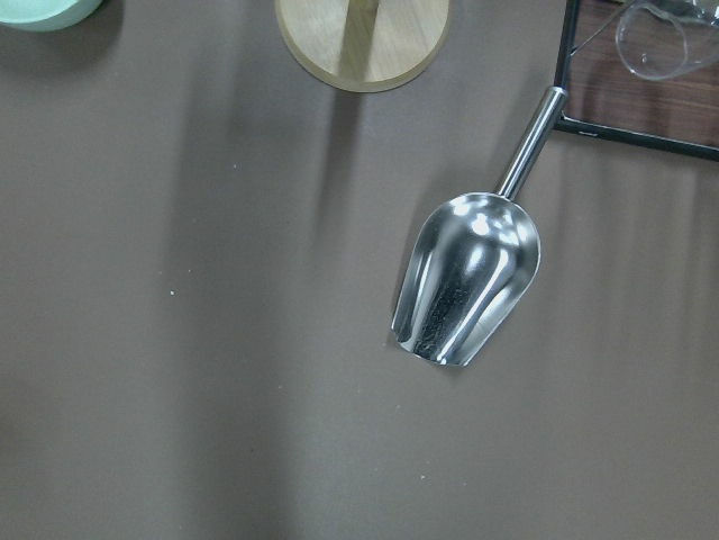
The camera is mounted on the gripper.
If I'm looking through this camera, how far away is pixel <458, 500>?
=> The depth is 0.445m.
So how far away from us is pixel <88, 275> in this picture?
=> 0.433m or so.
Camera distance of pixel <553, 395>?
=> I'd estimate 0.451m.
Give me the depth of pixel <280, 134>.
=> Roughly 0.442m from the viewpoint.
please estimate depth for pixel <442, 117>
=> Depth: 0.449m.
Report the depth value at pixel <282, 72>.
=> It's roughly 0.443m from the lens.
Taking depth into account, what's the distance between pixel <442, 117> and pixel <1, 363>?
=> 0.424m or so.
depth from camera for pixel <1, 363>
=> About 0.429m.
